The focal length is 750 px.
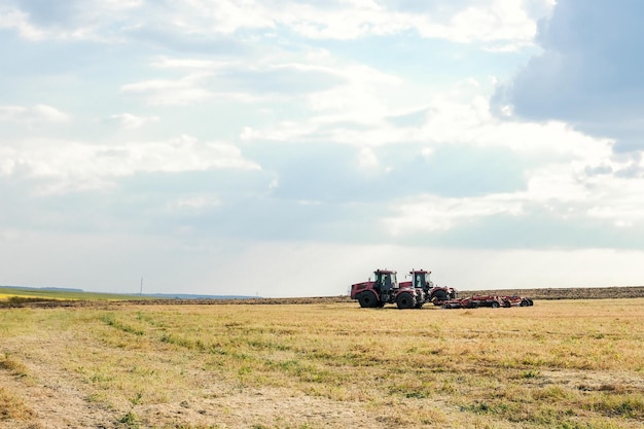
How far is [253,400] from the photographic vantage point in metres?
18.1

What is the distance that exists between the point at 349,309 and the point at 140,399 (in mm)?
44989

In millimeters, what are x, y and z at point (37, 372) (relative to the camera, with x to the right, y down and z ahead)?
(-8487, 4727, 22391)

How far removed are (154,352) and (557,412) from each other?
54.9ft

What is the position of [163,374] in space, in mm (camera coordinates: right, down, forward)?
(-4646, 4691, 21938)

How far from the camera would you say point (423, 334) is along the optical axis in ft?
110

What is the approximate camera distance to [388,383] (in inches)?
805

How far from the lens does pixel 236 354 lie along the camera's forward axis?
88.7 ft

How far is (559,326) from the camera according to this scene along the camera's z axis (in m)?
37.0

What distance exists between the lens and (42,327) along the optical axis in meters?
41.3

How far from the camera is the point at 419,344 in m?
28.7

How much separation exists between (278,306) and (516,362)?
56525 millimetres

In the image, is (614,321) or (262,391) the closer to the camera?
(262,391)

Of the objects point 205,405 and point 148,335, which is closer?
point 205,405

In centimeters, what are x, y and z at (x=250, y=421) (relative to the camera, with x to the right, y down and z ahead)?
(-149, 430, 1562)

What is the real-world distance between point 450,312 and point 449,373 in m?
32.8

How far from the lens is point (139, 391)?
18844 millimetres

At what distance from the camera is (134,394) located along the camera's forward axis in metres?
18.4

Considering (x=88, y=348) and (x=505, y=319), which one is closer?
(x=88, y=348)

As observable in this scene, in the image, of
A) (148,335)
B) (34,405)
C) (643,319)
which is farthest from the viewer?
(643,319)

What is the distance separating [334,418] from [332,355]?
994 cm

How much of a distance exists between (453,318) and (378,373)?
2378 centimetres

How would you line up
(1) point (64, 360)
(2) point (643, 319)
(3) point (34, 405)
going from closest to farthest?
(3) point (34, 405)
(1) point (64, 360)
(2) point (643, 319)
